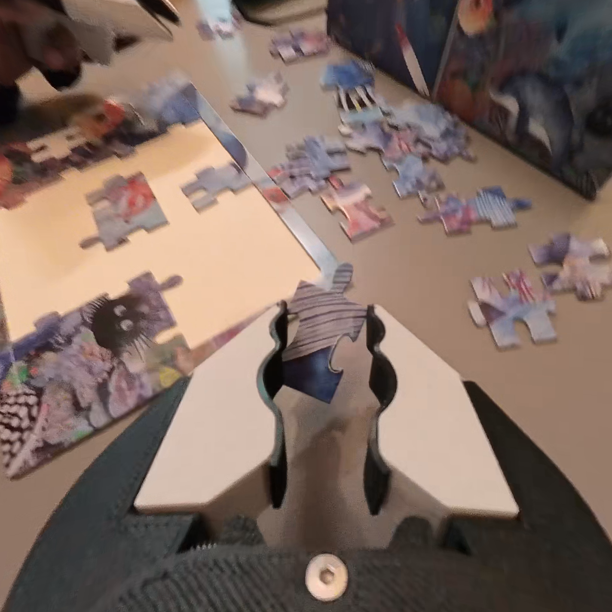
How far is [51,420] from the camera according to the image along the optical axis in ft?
0.65

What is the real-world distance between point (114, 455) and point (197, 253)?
191 mm

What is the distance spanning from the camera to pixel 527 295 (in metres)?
0.20

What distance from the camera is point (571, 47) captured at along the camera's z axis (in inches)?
8.23

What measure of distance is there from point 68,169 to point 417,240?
28.9cm

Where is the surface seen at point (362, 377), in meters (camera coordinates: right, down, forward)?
(0.032, 0.040, 0.186)

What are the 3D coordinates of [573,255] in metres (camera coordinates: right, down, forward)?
(0.167, -0.030, 0.207)

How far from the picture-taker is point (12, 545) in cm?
16.6

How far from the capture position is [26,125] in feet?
1.16

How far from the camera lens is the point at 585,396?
0.17m

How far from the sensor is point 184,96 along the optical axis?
1.147ft

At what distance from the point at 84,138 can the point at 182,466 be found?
35.8cm

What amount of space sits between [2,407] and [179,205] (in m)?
0.17

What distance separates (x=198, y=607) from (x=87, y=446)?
0.18m

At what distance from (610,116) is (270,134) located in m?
0.23

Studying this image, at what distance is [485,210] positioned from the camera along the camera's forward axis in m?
0.23

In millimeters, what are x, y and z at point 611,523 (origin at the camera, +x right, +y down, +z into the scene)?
(135, 96, 135)

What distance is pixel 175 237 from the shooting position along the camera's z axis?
0.846 feet
